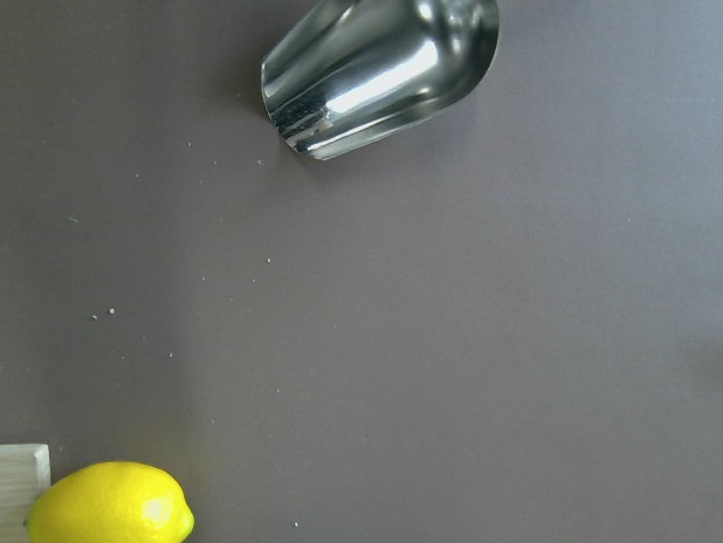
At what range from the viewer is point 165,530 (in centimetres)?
30.9

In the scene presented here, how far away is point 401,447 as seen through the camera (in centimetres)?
37.5

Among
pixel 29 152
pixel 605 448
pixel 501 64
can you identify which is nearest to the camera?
pixel 29 152

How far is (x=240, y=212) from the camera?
0.347m

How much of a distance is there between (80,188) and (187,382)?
0.453ft

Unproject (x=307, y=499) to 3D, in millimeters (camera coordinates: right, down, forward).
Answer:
(-37, 155, 370)

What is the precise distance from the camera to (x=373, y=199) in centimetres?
35.7

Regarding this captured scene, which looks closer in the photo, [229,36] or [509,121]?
[229,36]

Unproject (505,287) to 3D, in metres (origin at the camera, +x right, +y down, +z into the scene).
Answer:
(0.100, 0.011, 0.374)

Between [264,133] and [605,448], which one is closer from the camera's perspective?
[264,133]

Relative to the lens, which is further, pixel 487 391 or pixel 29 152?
pixel 487 391

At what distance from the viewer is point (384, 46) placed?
32.2 centimetres

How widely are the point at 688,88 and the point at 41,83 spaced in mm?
427

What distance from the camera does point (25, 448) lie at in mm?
336

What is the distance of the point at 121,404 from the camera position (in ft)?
1.143

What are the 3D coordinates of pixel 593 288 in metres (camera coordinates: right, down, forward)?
(0.164, 0.012, 0.382)

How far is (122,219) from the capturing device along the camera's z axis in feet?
1.109

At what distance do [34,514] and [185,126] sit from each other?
244 millimetres

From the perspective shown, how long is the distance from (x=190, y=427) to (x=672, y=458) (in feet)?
1.145

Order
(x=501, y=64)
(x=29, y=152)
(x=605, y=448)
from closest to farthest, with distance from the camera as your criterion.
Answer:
(x=29, y=152) < (x=501, y=64) < (x=605, y=448)

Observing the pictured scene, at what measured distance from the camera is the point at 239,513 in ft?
1.198

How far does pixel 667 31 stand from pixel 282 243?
0.997 ft

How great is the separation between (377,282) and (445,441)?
12.2cm
